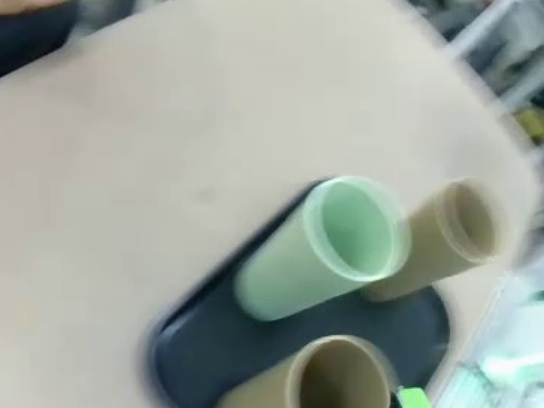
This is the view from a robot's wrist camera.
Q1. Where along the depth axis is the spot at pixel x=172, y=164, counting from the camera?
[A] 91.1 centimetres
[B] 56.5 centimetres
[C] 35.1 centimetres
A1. B

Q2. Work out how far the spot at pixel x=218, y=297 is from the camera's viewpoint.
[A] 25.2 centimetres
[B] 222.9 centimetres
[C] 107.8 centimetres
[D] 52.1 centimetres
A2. D

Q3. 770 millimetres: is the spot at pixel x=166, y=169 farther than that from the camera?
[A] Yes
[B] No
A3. B

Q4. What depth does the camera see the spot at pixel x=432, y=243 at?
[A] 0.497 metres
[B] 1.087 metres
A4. A

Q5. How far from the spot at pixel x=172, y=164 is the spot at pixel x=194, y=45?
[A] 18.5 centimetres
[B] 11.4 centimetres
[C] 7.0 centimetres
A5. A

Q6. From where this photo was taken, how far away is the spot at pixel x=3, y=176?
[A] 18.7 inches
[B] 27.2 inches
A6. A

